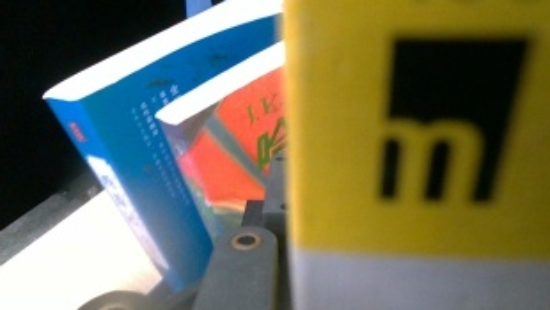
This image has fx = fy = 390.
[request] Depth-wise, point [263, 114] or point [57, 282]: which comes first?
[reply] Point [263, 114]
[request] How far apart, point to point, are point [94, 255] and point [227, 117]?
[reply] 358 millimeters
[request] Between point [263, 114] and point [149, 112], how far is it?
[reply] 66 millimeters
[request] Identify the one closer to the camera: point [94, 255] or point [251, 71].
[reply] Point [251, 71]
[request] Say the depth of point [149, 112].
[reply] 199 millimeters
